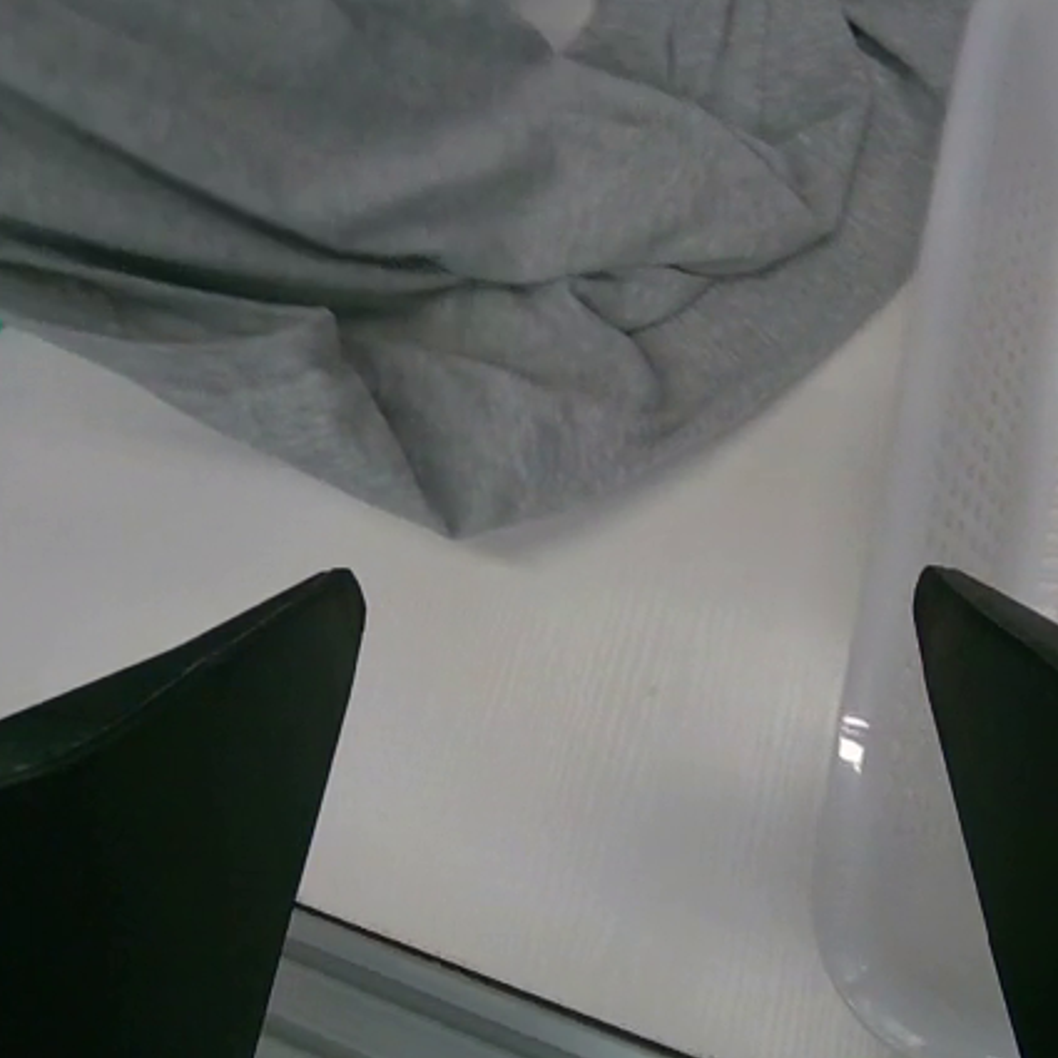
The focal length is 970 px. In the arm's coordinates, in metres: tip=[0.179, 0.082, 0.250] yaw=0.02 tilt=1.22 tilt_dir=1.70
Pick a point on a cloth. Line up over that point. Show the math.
Cloth: pixel (367, 143)
Where the gripper would land: (831, 721)
Gap right in the picture ≈ -0.179 m
Gap up in the picture ≈ 0.251 m
Picture right, in the arm's axes = (cos(yaw), sin(yaw)) = (cos(0.02), sin(0.02)) = (1.000, 0.020)
Picture up, in the arm's axes = (-sin(yaw), cos(yaw)) = (-0.020, 1.000)
Move = gap right * picture right + gap up * picture up = -0.179 * (1.000, 0.020) + 0.251 * (-0.020, 1.000) = (-0.184, 0.247) m
Target = tip + move = (0.179, 0.082) + (-0.184, 0.247) = (-0.005, 0.329) m
Length of the move = sqrt((-0.184)^2 + 0.247^2) = 0.308 m
Lined up to begin with (within 0.02 m)? 0.308 >= 0.02, so no
